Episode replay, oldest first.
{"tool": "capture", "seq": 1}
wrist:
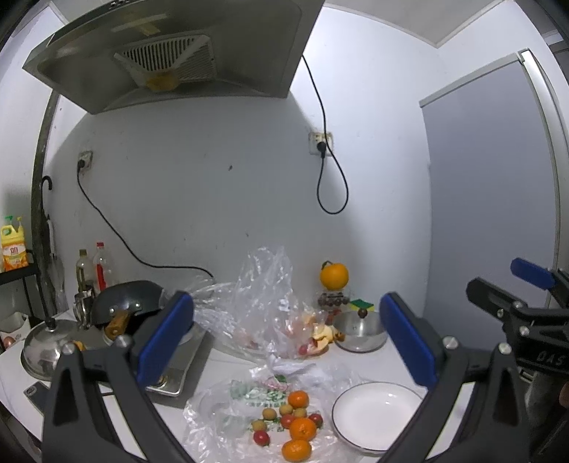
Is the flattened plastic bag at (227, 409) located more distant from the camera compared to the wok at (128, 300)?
no
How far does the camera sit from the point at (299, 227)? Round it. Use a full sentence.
Measured from the camera, the point at (299, 227) is 32 inches away.
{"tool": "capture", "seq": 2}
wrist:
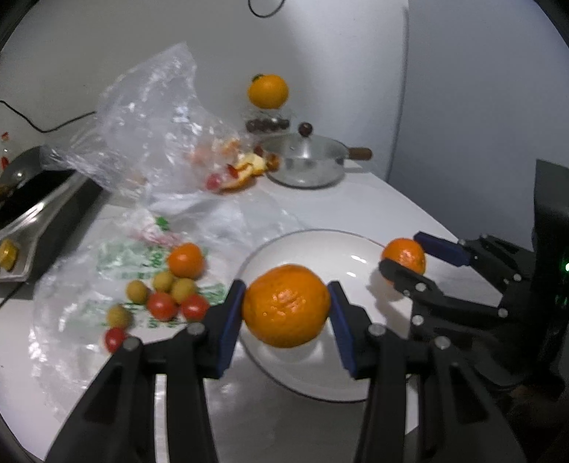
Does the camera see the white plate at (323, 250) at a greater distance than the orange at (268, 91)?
no
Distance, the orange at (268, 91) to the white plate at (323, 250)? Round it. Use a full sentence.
Measured in 3D, the distance from the orange at (268, 91) to the white plate at (323, 250) is 16 inches.
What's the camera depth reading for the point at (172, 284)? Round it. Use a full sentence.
The camera is separated from the point at (172, 284) by 8 inches.
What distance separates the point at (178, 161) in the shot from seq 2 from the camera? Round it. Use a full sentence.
Measured from the camera, the point at (178, 161) in the shot from seq 2 is 12 inches away.
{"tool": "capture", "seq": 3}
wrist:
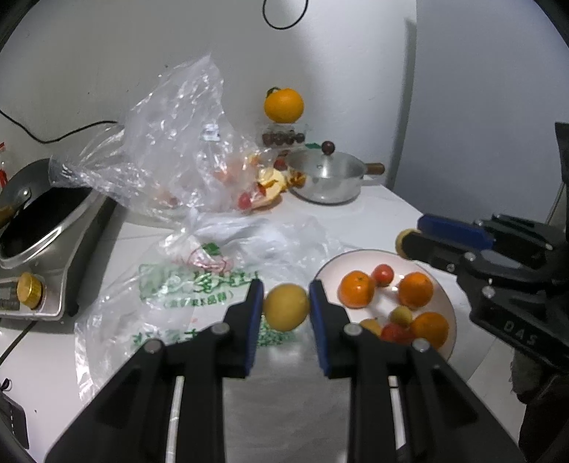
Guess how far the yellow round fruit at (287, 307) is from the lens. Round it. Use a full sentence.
The depth of the yellow round fruit at (287, 307) is 4 inches.
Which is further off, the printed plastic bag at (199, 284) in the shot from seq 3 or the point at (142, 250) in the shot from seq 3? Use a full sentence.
Of the printed plastic bag at (199, 284) in the shot from seq 3 and the point at (142, 250) in the shot from seq 3, the one sitting further away is the point at (142, 250) in the shot from seq 3.
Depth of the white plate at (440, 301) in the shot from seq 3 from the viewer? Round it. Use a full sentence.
The white plate at (440, 301) in the shot from seq 3 has a depth from the camera of 9 inches.
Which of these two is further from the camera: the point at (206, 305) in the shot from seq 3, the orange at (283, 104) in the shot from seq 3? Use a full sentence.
Of the pair the point at (206, 305) in the shot from seq 3 and the orange at (283, 104) in the shot from seq 3, the one farther out is the orange at (283, 104) in the shot from seq 3.
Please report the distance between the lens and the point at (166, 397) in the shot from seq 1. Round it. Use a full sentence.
The distance between the lens and the point at (166, 397) in the shot from seq 1 is 13 inches.
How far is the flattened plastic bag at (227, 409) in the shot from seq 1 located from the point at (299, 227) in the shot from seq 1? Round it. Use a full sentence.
Between the flattened plastic bag at (227, 409) in the shot from seq 1 and the point at (299, 227) in the shot from seq 1, the distance is 24 inches.
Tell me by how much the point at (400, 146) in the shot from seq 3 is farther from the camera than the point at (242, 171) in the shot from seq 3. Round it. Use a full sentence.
Relative to the point at (242, 171) in the shot from seq 3, the point at (400, 146) in the shot from seq 3 is further back by 19 inches.
